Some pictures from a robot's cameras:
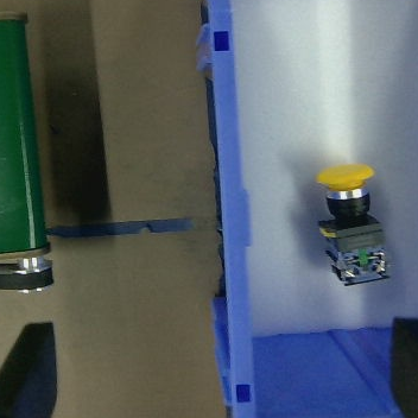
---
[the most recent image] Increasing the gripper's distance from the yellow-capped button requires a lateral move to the left.
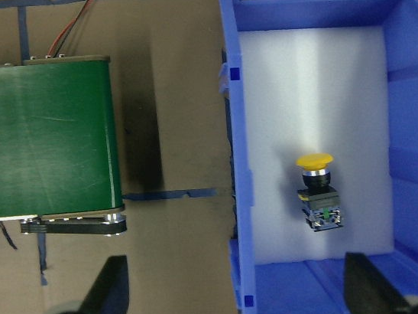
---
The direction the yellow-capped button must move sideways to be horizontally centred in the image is left.
